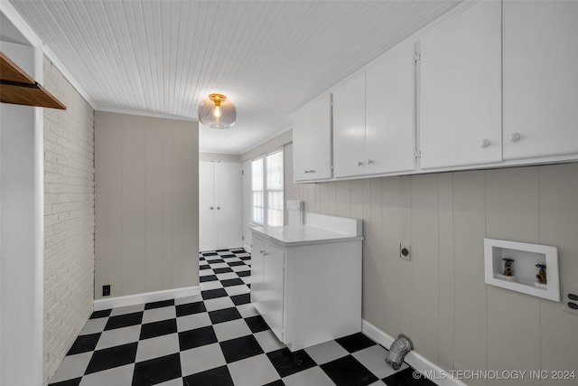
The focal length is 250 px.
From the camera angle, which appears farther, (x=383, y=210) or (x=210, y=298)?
(x=210, y=298)

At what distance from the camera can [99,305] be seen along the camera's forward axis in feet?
9.04

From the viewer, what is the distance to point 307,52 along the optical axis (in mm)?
1729

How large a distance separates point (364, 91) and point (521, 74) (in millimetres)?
955

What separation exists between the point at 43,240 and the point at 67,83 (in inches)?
51.5

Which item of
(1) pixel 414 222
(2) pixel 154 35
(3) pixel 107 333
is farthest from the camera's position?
(3) pixel 107 333

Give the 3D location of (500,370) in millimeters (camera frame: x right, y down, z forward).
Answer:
(1160, 970, 1376)

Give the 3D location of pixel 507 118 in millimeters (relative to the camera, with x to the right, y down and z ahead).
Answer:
(929, -316, 1070)

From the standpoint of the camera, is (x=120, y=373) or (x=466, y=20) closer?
(x=466, y=20)

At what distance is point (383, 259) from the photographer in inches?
83.0

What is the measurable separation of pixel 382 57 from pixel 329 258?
5.17 ft

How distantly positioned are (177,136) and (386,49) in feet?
8.32

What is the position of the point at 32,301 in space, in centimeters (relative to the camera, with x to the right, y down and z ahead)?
(-154, 65, 151)

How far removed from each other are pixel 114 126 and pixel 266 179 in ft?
7.76

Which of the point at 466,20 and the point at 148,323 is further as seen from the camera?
the point at 148,323

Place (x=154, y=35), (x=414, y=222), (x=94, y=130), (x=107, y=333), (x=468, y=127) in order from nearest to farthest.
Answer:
(x=468, y=127), (x=154, y=35), (x=414, y=222), (x=107, y=333), (x=94, y=130)

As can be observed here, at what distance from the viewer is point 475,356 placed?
1.49 m

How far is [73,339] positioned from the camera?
213 cm

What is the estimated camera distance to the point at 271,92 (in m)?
2.40

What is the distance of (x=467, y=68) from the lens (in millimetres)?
1214

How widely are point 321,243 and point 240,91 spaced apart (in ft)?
5.21

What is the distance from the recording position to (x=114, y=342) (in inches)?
84.1

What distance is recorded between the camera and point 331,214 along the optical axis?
2746mm
